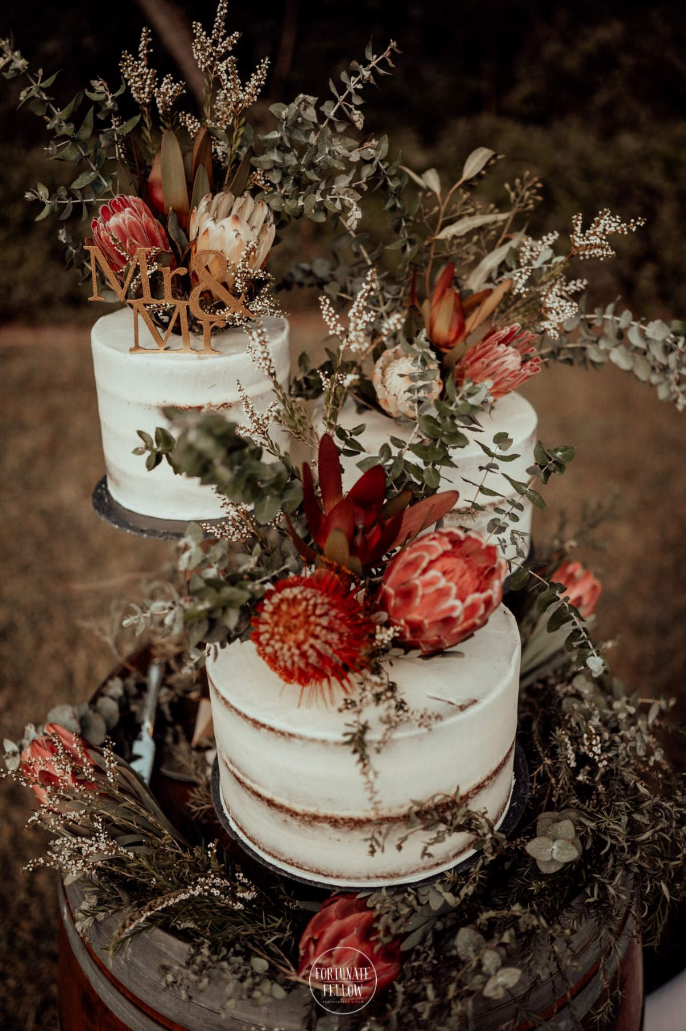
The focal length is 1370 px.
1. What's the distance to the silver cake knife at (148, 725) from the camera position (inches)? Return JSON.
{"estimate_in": 46.5}
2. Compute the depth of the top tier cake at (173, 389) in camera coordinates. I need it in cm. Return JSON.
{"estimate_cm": 98.9}
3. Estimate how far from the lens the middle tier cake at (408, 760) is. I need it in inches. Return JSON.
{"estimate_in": 33.3}
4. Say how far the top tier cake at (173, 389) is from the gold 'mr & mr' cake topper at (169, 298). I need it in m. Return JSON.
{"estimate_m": 0.065}
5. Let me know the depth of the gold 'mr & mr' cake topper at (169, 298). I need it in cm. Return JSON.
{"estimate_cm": 97.2}
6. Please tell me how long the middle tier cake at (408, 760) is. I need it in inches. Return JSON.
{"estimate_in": 7.6}
